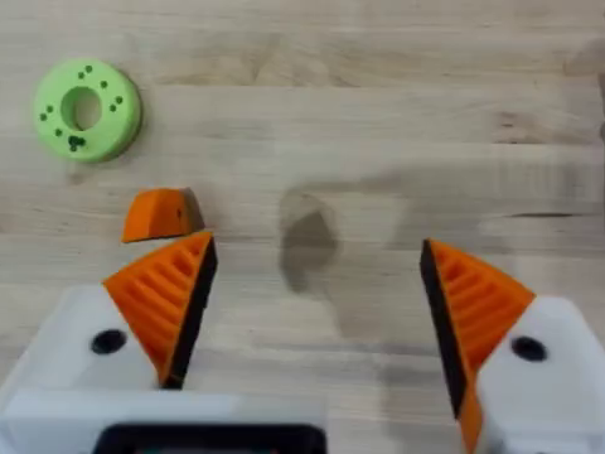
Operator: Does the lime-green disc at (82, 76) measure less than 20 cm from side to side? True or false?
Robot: True.
